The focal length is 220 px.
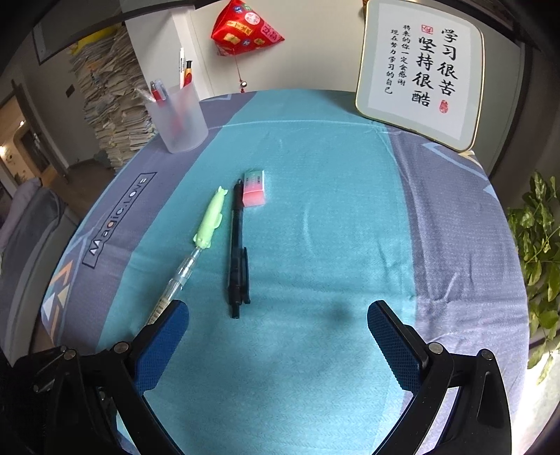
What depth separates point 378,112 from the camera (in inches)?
10.02

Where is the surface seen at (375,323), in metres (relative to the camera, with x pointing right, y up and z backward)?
(0.051, -0.043, -0.098)

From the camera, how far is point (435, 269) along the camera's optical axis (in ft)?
0.44

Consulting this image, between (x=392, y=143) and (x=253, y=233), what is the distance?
209 millimetres

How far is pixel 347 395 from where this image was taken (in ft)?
0.33

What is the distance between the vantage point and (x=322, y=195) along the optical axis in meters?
0.19

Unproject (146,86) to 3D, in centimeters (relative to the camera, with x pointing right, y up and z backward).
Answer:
(-57.1, 66.3, -63.2)

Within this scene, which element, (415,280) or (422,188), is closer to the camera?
(415,280)

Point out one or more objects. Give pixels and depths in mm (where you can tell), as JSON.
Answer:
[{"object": "black pen", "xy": [237, 252], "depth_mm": 163}, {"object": "clear pen", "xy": [180, 277]}]

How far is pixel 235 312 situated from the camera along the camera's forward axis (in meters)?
0.14

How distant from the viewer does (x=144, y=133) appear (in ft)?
2.99

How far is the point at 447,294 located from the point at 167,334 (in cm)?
18.0

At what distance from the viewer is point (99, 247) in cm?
19.8

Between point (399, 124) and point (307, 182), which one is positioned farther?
point (399, 124)

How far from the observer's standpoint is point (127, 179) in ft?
0.90

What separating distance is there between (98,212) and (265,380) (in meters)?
0.32

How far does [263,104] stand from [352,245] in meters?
0.33

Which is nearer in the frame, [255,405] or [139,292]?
[255,405]
